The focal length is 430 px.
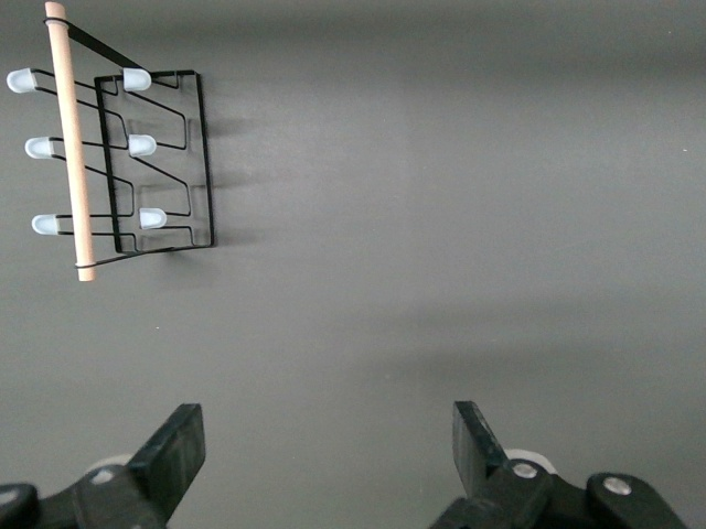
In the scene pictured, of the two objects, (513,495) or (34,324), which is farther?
(34,324)

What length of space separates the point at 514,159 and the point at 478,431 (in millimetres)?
509

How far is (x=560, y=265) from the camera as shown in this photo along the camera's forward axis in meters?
0.58

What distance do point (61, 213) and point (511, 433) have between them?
698 millimetres

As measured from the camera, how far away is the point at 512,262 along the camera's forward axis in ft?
1.91

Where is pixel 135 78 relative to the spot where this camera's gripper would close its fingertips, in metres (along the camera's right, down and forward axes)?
(-0.203, -0.246, 0.244)

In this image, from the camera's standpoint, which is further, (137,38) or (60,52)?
(137,38)

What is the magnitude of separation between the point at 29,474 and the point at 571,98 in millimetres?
924

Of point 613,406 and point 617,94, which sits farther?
point 613,406

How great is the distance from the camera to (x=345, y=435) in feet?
2.01

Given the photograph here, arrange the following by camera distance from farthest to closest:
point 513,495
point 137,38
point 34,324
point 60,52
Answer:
point 34,324 → point 137,38 → point 60,52 → point 513,495

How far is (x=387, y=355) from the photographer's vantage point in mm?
598

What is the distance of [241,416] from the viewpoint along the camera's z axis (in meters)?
0.61

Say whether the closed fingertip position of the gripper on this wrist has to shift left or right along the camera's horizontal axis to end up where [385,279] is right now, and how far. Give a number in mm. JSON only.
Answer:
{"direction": "right", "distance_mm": 50}

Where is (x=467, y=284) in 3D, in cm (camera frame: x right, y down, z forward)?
(15.2, 2.1, 58.5)

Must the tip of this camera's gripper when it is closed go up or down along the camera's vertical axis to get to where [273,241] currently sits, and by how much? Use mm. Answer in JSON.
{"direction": "up", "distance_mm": 99}

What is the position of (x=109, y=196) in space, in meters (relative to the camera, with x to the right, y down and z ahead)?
(-0.330, -0.097, 0.569)

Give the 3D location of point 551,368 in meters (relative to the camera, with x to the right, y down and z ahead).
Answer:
(0.275, 0.141, 0.601)

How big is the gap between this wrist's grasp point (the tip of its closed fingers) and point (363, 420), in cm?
47.2

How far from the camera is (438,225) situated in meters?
0.57

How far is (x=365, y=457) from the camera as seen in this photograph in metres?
0.62

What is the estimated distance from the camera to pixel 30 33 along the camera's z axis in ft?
1.79

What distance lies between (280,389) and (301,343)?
0.07m

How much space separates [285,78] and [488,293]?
393 mm

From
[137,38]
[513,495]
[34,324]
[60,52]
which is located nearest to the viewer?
[513,495]

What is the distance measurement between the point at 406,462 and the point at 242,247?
1.269 feet

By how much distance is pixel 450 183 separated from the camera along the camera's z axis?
0.57 meters
